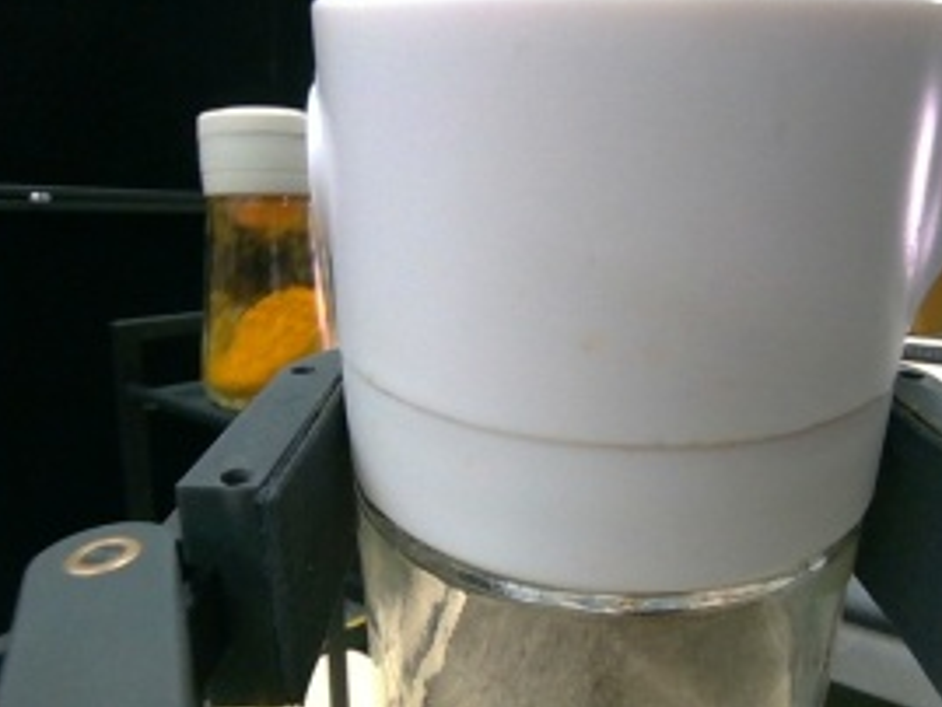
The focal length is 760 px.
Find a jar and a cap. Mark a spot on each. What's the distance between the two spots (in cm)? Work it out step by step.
Jar: at (264, 302), depth ≈ 30.8 cm
Cap: at (253, 159), depth ≈ 29.8 cm
Difference in the image plane ≈ 5.6 cm
Depth difference = 30.8 - 29.8 = 1.0 cm
Distance = sqrt(difference in the image plane^2 + depth difference^2) = sqrt(5.6^2 + 1.0^2) = 5.7 cm
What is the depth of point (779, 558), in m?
0.071
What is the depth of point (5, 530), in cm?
107.7
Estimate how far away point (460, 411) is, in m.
0.066
